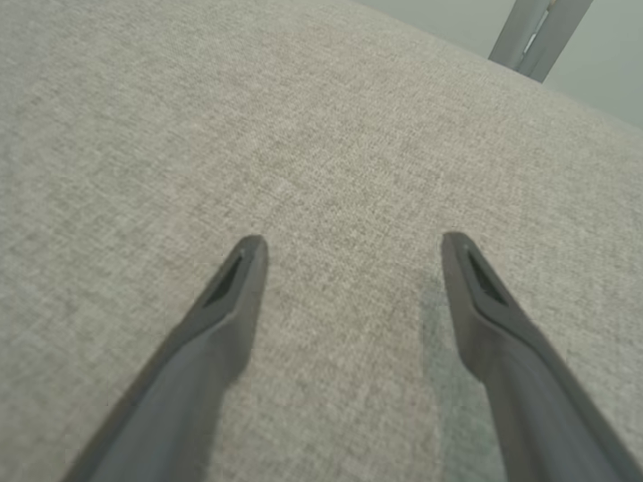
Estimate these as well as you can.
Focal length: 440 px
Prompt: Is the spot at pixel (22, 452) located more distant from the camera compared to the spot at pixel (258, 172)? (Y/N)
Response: N.

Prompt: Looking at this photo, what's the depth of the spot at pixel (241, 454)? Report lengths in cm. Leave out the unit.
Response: 8.0

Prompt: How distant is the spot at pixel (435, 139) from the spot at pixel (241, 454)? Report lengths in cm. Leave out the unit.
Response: 11.7

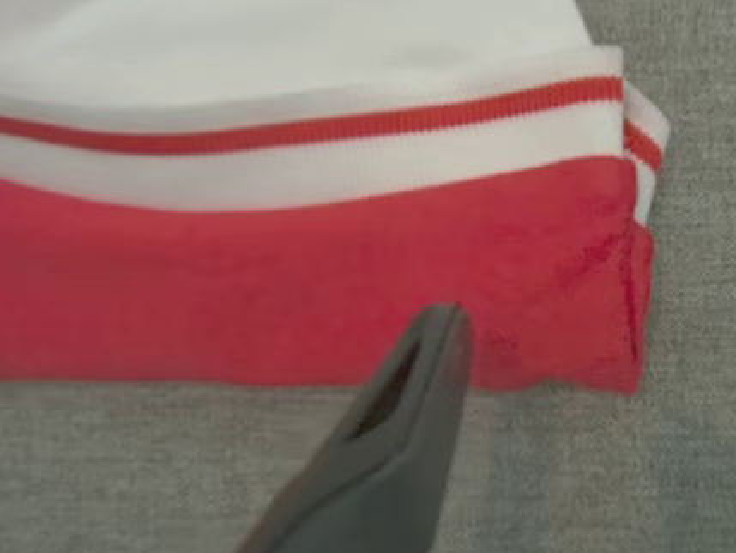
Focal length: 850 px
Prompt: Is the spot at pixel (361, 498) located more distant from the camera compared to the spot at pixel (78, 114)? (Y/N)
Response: N.

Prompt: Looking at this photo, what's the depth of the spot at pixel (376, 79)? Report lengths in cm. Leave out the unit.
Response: 12.8

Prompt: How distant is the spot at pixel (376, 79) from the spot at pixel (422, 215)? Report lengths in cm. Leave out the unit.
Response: 2.1

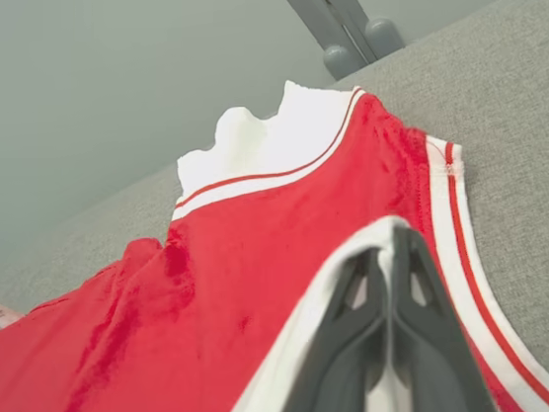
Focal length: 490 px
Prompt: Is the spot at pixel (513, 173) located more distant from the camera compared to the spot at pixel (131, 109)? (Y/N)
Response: N.

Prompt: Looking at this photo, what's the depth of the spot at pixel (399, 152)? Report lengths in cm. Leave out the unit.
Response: 23.1

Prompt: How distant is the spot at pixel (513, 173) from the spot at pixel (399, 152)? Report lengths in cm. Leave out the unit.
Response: 5.5

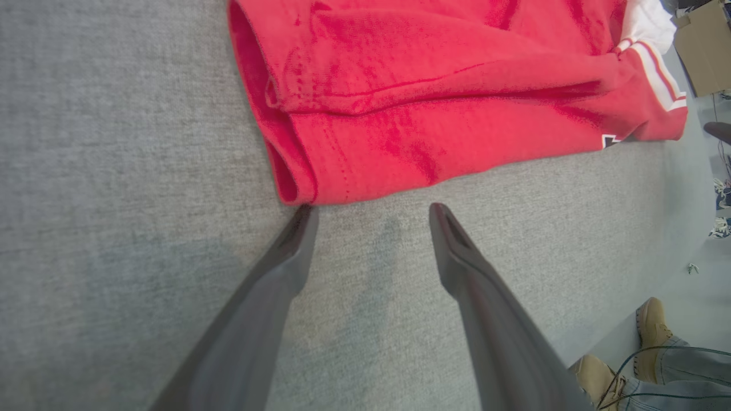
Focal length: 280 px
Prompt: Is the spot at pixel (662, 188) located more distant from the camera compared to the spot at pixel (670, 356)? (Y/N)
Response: N.

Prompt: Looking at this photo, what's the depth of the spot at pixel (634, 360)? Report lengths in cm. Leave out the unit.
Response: 84.3

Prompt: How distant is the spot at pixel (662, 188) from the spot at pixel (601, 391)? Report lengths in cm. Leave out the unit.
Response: 72.5

